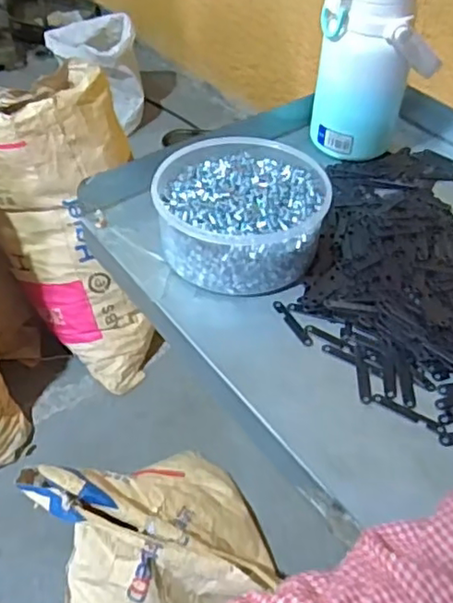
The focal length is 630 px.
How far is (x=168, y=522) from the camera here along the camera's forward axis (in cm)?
105.3

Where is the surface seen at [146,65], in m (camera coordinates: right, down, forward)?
(-0.335, -0.986, 2.547)

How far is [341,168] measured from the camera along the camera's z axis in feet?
2.174

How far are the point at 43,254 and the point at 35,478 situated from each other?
1.630ft

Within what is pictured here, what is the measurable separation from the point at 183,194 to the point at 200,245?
2.50 inches

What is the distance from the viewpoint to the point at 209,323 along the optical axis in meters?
0.508

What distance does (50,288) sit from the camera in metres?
1.377

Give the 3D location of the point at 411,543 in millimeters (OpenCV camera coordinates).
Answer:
(95, 123, 334)

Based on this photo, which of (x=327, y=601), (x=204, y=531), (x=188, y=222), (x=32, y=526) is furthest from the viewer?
(x=32, y=526)

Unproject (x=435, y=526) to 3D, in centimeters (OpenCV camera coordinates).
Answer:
(10.8, 11.5, 33.7)

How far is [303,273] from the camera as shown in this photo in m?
0.533

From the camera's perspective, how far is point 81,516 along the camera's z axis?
0.962 metres

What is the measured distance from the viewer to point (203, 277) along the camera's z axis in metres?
0.517

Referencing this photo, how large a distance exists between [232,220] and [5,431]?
3.161ft

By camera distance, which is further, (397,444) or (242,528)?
(242,528)

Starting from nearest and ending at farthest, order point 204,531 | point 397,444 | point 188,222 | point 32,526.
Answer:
point 397,444
point 188,222
point 204,531
point 32,526

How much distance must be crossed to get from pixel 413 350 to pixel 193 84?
2.166 m

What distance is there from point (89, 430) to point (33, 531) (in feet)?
0.772

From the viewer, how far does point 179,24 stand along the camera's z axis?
2452mm

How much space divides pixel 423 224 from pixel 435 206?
0.144 ft

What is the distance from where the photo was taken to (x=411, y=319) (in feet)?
1.610

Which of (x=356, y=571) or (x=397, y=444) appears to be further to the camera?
(x=397, y=444)
